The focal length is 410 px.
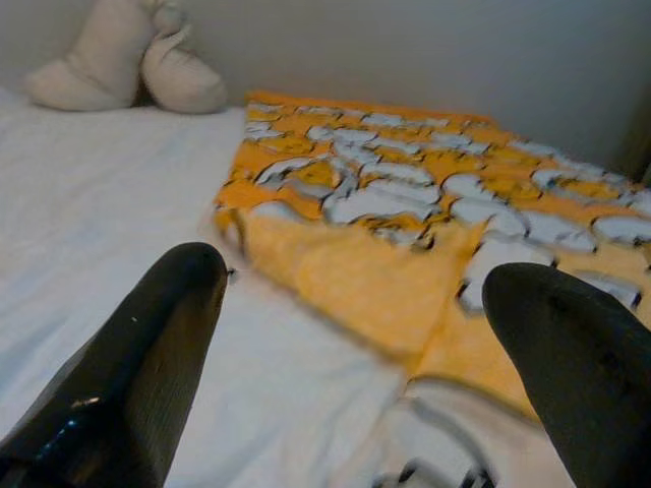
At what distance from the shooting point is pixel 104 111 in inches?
40.30

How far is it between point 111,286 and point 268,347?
0.178 m

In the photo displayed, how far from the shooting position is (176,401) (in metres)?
0.075

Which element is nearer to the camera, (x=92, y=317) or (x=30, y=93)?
(x=92, y=317)

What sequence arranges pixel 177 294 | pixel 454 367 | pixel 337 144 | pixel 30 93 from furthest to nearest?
pixel 30 93, pixel 337 144, pixel 454 367, pixel 177 294

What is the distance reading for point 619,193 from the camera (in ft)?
2.464

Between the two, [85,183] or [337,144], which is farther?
[337,144]

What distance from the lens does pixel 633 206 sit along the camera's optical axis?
27.21 inches

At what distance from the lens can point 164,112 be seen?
105.4 cm

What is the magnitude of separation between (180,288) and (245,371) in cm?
26.6

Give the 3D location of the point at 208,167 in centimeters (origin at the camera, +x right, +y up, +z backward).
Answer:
(-19.9, 13.5, -72.4)

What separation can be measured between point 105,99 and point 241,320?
90.6 cm

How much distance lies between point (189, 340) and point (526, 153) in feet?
3.350

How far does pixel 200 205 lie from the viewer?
591mm

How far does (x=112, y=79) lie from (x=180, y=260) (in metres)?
1.132

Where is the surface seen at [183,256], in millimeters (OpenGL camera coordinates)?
(-30, -3, -90)

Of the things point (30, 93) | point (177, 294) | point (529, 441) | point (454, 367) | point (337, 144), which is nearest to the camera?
point (177, 294)

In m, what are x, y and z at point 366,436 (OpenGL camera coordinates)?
(0.030, -0.129, -0.279)

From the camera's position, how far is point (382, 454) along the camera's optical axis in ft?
0.863

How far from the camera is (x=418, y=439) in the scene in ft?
0.891

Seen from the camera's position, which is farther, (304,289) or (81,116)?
(81,116)

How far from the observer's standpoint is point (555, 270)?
0.088 meters
